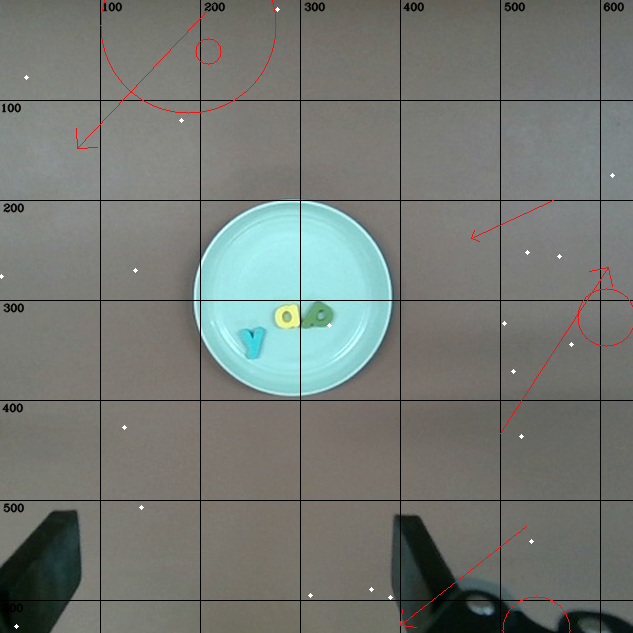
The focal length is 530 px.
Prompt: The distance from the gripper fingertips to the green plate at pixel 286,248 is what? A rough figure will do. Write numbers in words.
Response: Forty-one centimetres.

